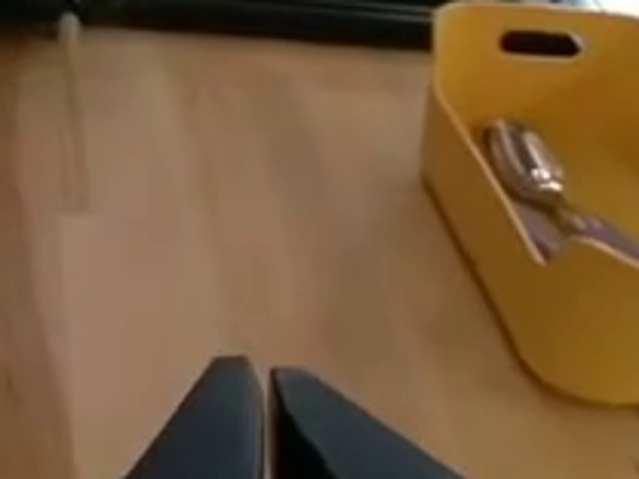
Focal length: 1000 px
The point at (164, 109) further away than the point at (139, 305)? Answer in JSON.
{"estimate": true}

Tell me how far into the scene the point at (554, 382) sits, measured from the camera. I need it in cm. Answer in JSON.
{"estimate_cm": 40.6}

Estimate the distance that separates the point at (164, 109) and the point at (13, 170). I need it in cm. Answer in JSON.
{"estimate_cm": 9.7}

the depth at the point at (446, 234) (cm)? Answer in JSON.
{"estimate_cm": 47.7}

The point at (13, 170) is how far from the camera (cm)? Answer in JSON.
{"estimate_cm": 43.9}

